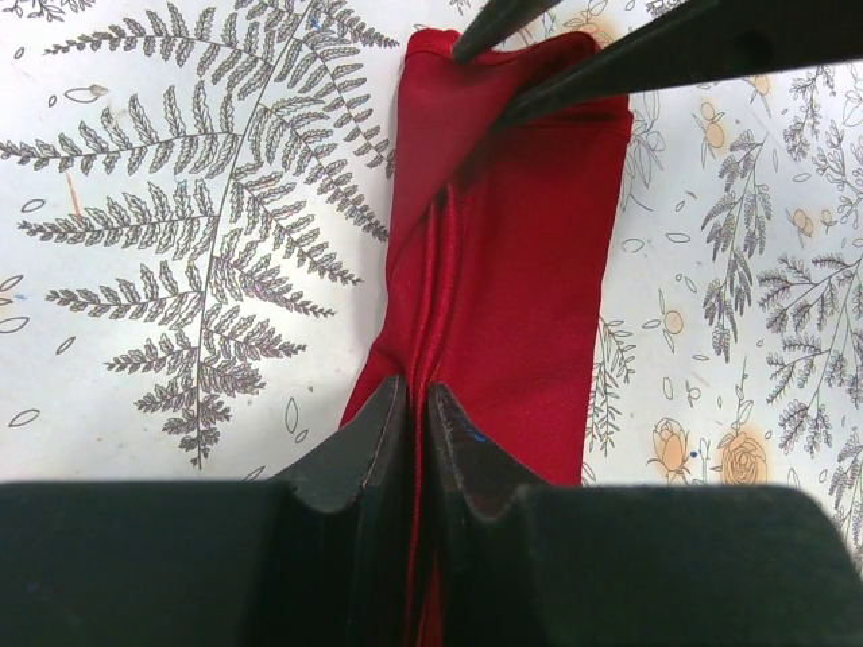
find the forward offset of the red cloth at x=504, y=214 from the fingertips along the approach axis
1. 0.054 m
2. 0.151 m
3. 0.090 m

1. 0.054 m

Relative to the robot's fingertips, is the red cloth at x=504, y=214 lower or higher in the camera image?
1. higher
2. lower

1. higher

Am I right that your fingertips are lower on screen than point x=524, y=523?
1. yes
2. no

2. no

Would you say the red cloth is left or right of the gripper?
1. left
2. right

2. right

